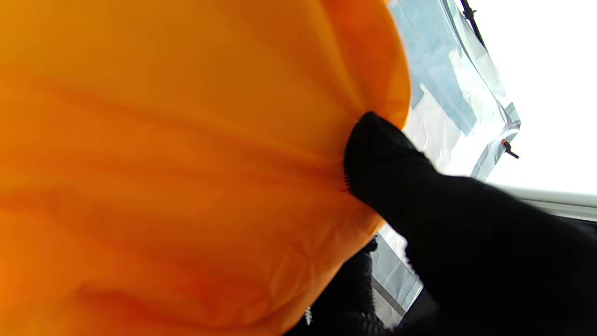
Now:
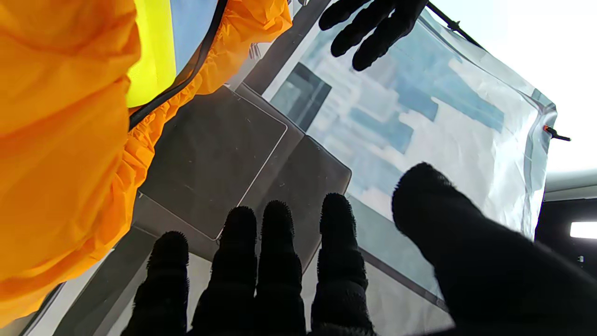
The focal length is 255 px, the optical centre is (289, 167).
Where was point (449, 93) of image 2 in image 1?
[438, 84]
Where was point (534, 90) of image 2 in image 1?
[510, 104]
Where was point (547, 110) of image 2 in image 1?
[512, 126]
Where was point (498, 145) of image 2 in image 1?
[459, 147]
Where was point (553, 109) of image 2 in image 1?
[517, 126]
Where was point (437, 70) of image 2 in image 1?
[437, 57]
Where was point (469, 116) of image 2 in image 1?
[447, 113]
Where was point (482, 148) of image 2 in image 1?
[446, 146]
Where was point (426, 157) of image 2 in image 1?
hidden
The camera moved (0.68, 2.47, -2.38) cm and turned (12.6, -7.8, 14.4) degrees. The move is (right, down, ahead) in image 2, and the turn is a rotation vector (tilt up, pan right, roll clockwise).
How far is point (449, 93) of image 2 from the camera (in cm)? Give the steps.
In image 1: (438, 84)
Lens distortion: small
Corrected for the turn = (438, 84) rotated by (-12.6, 7.8, -14.4) degrees = (457, 99)
Disparity in x = 457 - 449 = 8 px, too small to triangulate
Depth ≈ 77.5 cm
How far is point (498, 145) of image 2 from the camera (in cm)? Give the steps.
In image 1: (459, 147)
Lens distortion: small
Corrected for the turn = (459, 147) rotated by (-12.6, 7.8, -14.4) degrees = (507, 153)
Disparity in x = 507 - 498 = 9 px, too small to triangulate
Depth ≈ 76.4 cm
